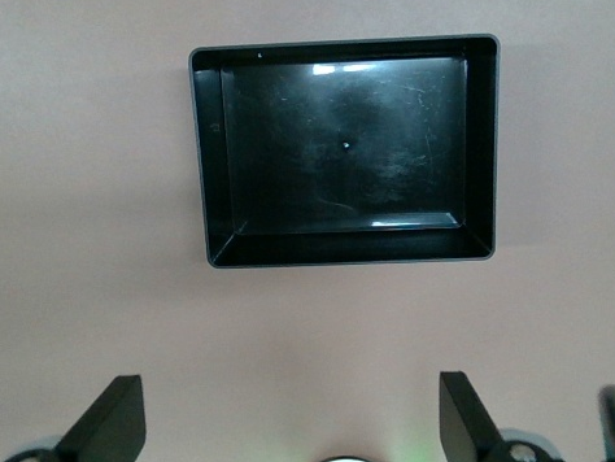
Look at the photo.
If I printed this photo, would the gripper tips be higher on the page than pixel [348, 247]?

No.

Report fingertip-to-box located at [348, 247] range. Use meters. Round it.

0.44 m from the fingertips.

